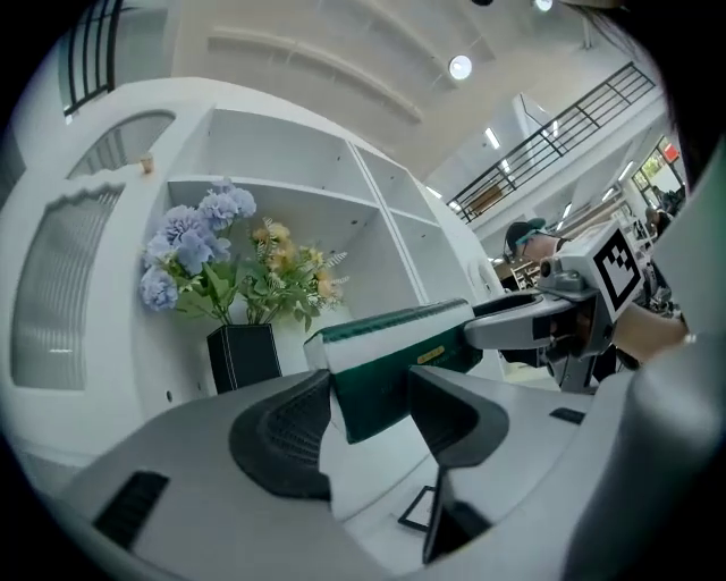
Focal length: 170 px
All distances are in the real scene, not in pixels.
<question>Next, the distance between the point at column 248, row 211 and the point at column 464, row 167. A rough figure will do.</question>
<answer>Roughly 651cm in a straight line.</answer>
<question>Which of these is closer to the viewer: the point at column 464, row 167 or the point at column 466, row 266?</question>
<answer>The closer one is the point at column 466, row 266.</answer>
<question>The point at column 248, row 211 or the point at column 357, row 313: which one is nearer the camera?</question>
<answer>I'd say the point at column 248, row 211.</answer>
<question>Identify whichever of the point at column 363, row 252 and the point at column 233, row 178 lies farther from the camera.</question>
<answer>The point at column 363, row 252 is more distant.</answer>
